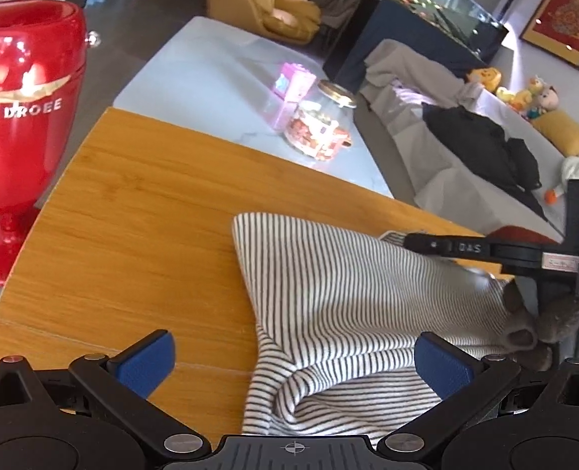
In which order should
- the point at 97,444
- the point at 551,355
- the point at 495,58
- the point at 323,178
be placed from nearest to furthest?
the point at 97,444
the point at 551,355
the point at 323,178
the point at 495,58

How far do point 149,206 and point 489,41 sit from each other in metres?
2.86

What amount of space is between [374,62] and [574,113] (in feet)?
4.03

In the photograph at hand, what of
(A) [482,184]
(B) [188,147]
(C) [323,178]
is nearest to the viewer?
(B) [188,147]

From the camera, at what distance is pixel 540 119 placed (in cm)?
165.6

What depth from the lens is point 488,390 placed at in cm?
7.5

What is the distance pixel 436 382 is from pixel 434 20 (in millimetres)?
2730

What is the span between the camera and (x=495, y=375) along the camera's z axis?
0.268ft

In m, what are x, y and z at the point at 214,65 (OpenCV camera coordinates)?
(-0.202, -0.458, 0.926)

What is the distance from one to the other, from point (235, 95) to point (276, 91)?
6.38 inches

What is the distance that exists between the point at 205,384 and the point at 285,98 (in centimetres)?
84.9

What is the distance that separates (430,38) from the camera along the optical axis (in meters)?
2.12

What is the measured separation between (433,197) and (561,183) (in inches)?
27.47

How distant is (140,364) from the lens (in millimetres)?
106

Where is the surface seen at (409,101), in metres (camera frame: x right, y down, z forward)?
(0.593, -0.665, 1.715)

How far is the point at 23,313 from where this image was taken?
162 millimetres

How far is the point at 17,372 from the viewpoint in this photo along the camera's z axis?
72mm

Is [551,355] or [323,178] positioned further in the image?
[323,178]

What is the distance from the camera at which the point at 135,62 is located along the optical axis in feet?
5.91

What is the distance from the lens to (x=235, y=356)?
20.9cm

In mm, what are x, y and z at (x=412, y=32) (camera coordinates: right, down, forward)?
(794, -1323, 2093)

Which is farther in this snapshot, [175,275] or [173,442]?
[175,275]

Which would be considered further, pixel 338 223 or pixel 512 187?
pixel 512 187
